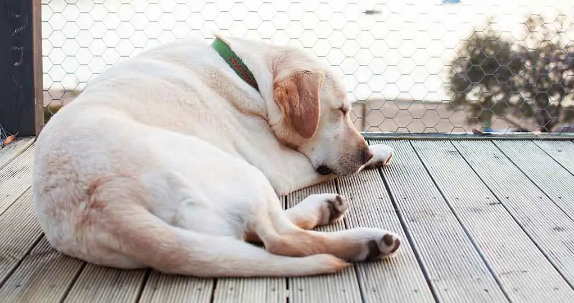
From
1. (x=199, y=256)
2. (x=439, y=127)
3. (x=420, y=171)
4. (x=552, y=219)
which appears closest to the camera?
(x=199, y=256)

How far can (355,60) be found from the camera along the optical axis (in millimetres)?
4101

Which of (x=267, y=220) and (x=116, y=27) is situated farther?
(x=116, y=27)

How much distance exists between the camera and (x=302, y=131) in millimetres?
2528

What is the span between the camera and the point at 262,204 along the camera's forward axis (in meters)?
1.92

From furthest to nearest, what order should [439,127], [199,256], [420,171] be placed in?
[439,127] > [420,171] > [199,256]

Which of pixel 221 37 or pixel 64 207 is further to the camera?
pixel 221 37

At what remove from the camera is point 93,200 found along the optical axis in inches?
70.9

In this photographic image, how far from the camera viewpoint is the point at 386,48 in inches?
164

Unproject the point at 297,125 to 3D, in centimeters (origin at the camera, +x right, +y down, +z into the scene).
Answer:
(4, -8, 252)

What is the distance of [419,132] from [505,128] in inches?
26.1

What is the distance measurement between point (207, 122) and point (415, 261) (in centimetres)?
81

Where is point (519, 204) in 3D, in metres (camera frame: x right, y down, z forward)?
(0.76, 0.17, 2.50)

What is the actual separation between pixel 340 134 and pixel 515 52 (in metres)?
1.75

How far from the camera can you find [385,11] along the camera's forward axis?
3950 millimetres

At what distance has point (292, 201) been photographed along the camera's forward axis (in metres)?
2.57

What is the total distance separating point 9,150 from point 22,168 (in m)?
0.26

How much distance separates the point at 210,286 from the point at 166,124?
0.58 m

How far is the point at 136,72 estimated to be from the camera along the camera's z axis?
96.5 inches

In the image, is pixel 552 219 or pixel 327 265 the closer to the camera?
pixel 327 265

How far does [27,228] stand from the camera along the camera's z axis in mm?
2273

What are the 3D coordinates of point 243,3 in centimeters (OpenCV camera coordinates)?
(-21, -71, 369)

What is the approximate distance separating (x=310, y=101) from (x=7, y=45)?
1.47m
